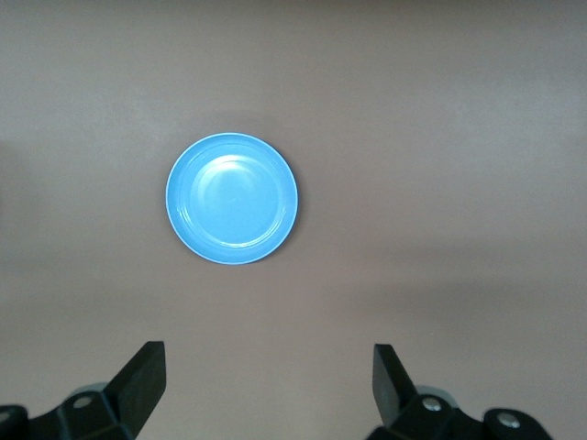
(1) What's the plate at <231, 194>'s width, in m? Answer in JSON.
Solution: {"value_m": 0.199}
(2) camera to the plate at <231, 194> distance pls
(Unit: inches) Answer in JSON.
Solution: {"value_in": 21.6}
